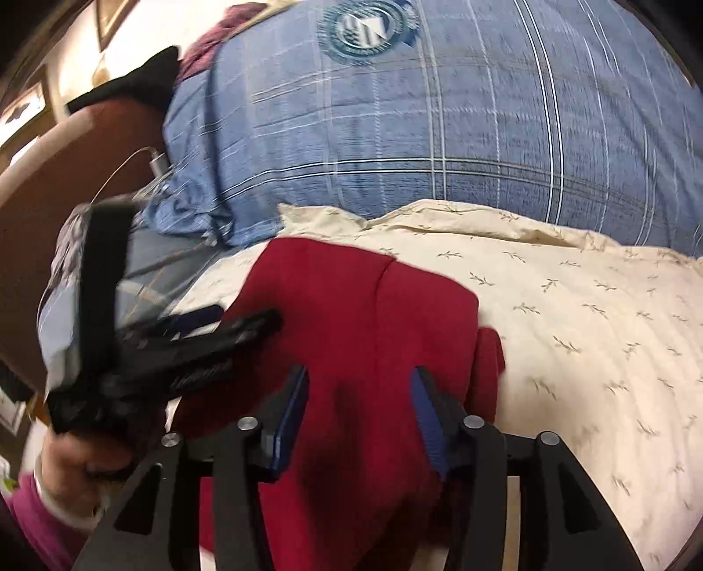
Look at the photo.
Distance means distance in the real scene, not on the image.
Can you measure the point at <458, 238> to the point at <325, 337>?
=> 20.6 centimetres
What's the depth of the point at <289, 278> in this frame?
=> 20.9 centimetres
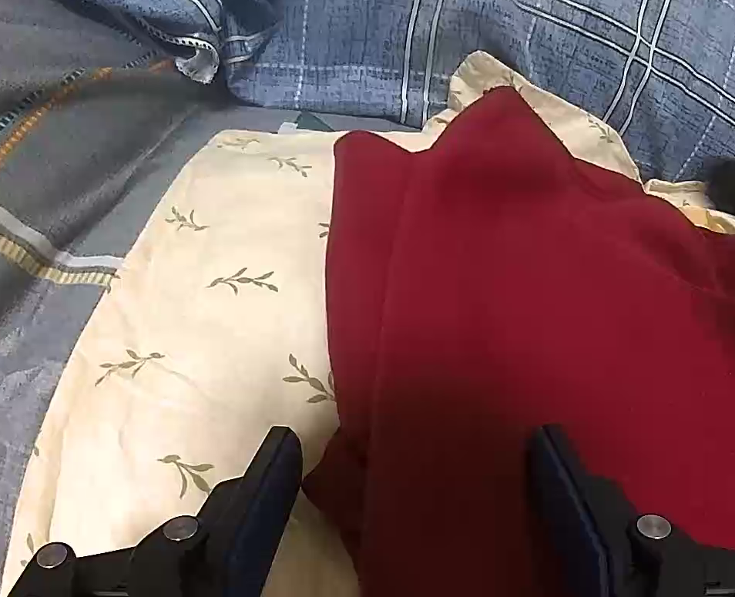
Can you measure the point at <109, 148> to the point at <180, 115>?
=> 6.5 centimetres
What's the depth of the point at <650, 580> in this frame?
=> 5.7 centimetres
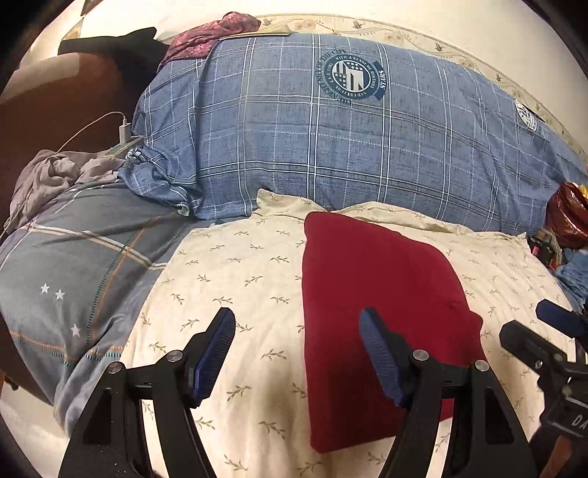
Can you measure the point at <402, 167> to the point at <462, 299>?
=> 32.0 centimetres
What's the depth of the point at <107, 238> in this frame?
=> 27.8 centimetres
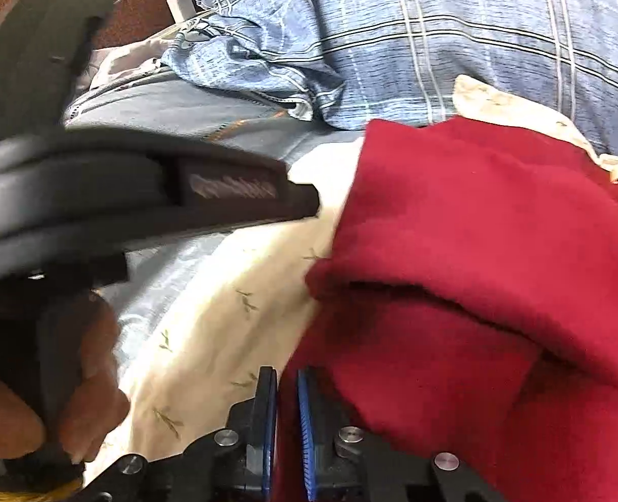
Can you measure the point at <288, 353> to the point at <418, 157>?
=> 13.5 centimetres
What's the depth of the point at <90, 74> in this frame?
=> 28.9 centimetres
